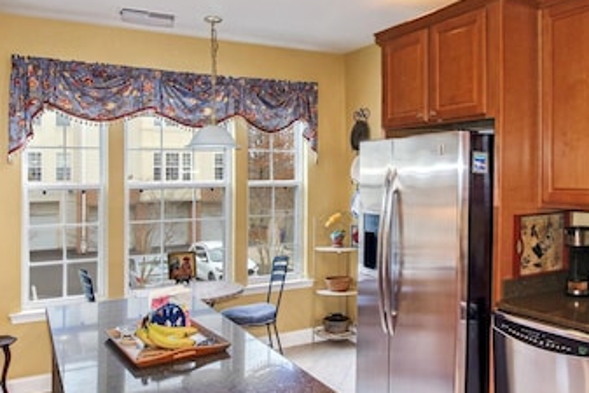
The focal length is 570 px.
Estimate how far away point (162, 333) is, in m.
2.04
